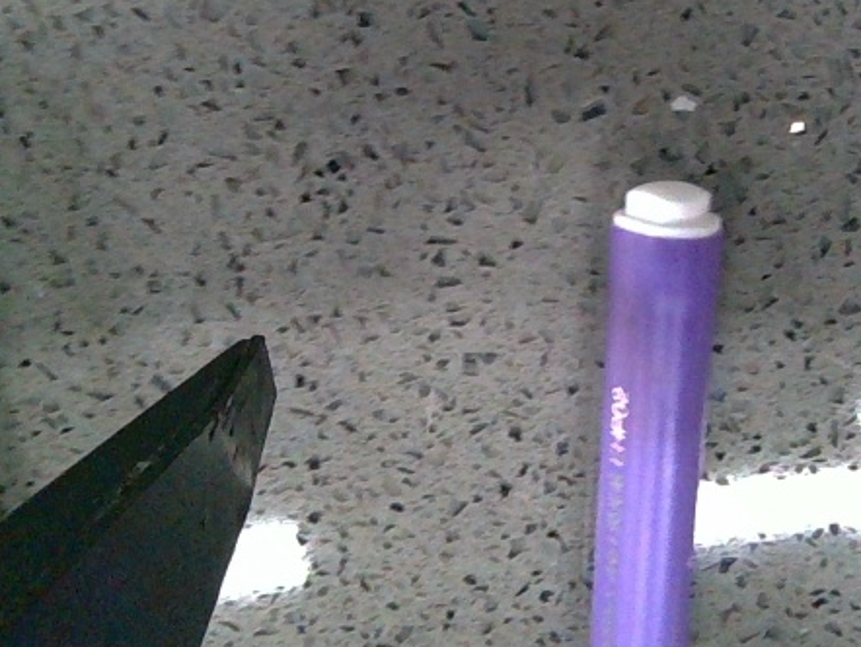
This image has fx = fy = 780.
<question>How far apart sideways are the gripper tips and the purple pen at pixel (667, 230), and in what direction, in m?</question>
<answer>0.014 m to the right.</answer>
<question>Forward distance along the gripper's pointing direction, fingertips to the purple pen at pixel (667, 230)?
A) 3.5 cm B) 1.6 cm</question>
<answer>B) 1.6 cm</answer>
